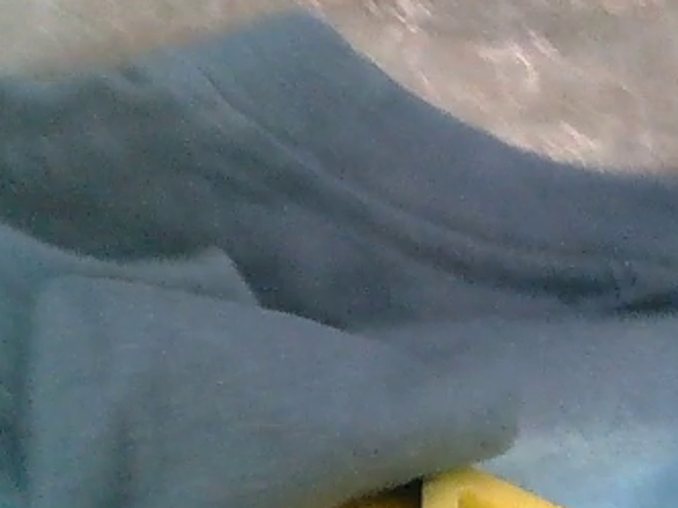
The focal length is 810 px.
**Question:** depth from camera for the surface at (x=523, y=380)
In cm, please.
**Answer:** 13.8 cm

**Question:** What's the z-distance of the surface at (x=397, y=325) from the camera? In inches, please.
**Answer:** 5.6 in

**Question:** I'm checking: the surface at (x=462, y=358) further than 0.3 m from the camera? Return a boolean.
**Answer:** false

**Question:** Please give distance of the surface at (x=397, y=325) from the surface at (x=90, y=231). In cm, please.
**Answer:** 5.3 cm

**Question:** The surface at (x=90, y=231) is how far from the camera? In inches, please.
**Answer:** 5.1 in

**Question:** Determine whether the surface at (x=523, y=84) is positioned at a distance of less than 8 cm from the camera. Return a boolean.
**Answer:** false

